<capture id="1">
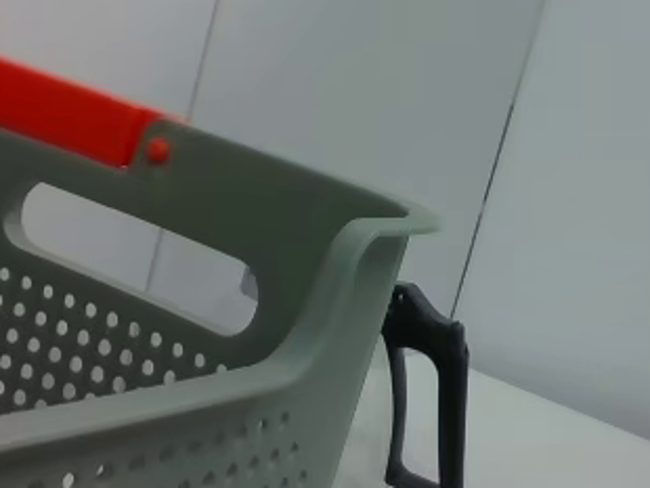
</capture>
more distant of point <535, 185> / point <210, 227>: Point <535, 185>.
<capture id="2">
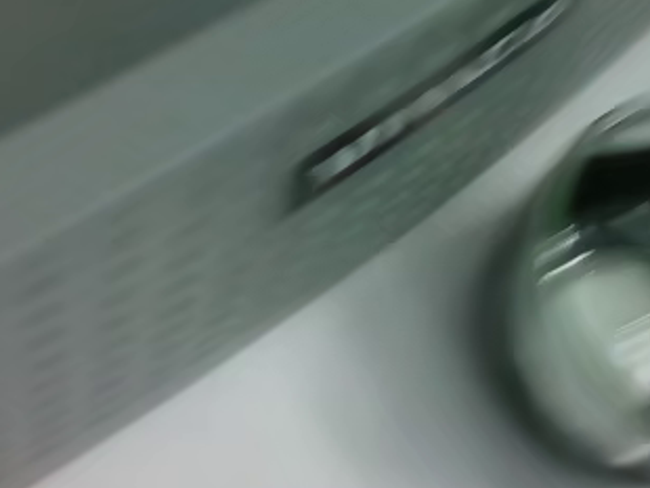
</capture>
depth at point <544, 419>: 267mm.
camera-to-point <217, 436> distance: 268mm.
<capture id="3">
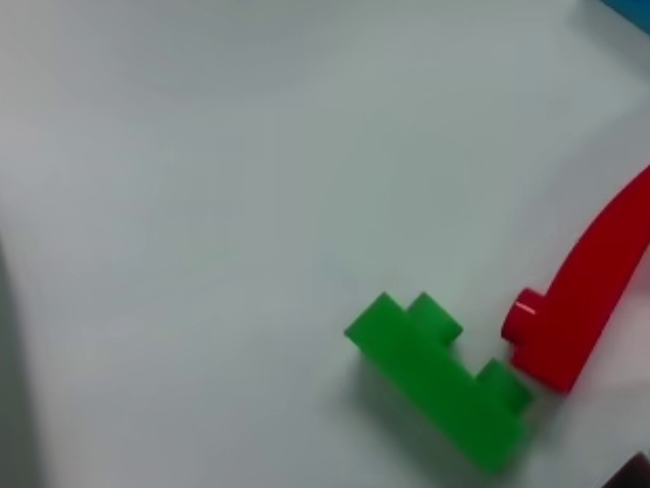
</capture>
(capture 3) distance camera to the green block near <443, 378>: 198mm.
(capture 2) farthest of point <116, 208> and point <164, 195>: Point <164, 195>.
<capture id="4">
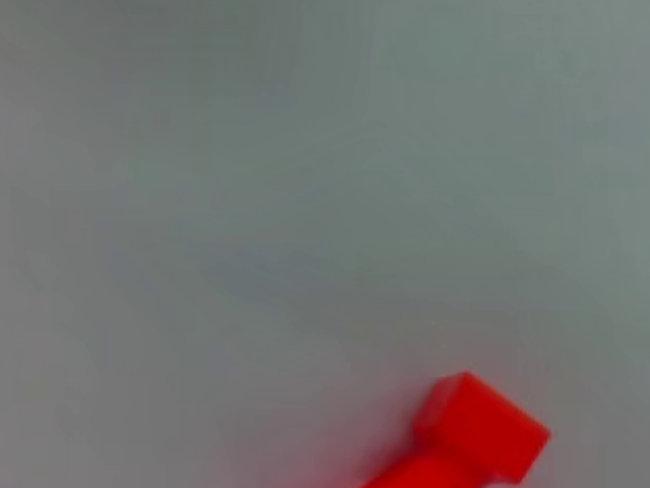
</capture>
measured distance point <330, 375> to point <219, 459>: 21mm.
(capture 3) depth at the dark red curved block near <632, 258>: 197mm.
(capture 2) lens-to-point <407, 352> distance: 281mm.
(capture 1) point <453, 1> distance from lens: 856mm.
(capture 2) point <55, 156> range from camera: 115mm.
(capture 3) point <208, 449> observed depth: 217mm.
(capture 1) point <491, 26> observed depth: 910mm.
